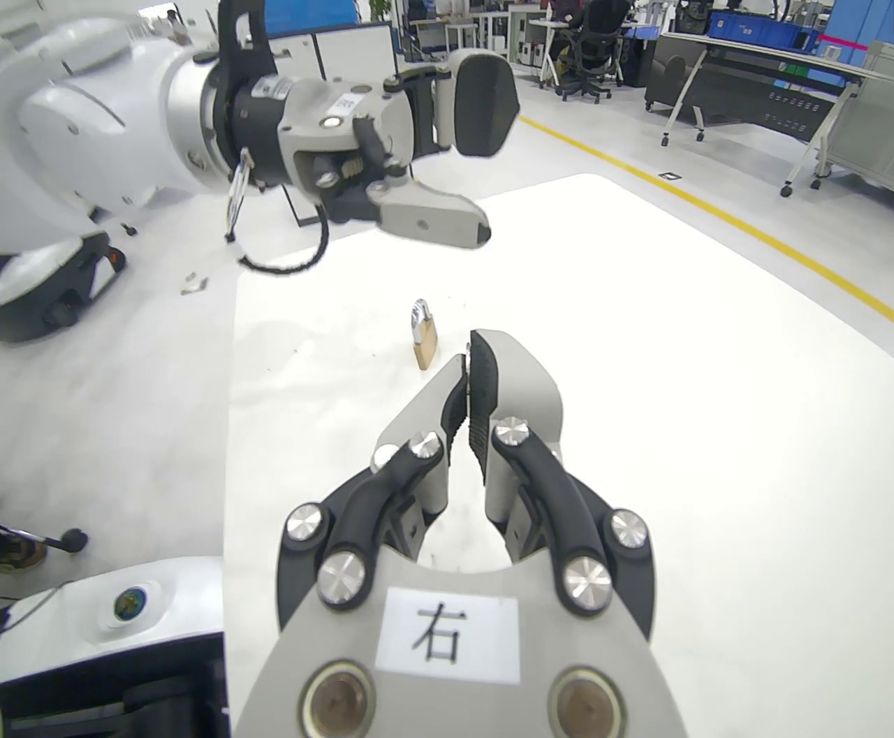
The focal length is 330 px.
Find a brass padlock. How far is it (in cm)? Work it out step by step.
Location: (420, 321)
Opposite edges: (420, 299), (428, 368)
Size in the image = √((428 − 420)² + (368 − 299)²) = 69 px
Real size ≈ 6.5 cm
Distance from the camera = focal length × real size / size in the image = 330 × 6.5 / 69 = 31.1 cm
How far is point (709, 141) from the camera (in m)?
2.610
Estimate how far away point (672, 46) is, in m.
2.796
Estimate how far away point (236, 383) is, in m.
0.339
